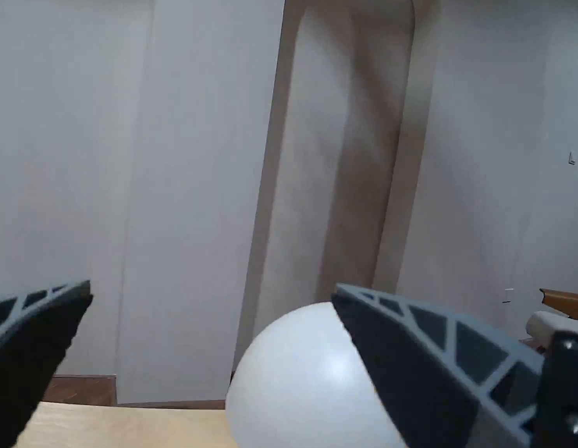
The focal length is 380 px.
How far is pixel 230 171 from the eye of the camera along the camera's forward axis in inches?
58.33

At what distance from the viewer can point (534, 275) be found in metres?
2.790

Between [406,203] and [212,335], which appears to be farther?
[406,203]

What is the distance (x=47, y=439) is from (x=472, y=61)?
2145mm

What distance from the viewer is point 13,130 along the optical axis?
1.233m

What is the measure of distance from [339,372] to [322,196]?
5.374 feet

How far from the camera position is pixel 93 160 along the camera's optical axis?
139.0 cm

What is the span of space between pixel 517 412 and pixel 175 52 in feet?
4.771

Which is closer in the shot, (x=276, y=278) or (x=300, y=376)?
(x=300, y=376)

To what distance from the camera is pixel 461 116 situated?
6.152ft

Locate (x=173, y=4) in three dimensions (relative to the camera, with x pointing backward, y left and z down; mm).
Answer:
(-1238, 399, -798)

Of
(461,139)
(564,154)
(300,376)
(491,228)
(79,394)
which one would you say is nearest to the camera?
(300,376)

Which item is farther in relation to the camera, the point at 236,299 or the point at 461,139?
the point at 461,139

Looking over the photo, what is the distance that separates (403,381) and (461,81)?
6.749ft

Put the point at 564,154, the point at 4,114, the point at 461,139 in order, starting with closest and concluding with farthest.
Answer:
the point at 4,114
the point at 461,139
the point at 564,154

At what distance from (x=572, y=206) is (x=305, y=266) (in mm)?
2271

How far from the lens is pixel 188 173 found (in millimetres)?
1417

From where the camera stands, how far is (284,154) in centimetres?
173.8

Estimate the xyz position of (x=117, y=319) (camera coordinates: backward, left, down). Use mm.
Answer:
(-1589, 734, 436)

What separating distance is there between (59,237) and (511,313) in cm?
287.0

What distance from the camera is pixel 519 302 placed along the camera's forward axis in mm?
2768

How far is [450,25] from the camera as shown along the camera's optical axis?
1749mm

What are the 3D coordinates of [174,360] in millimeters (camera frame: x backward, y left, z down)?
(-1598, 473, 591)
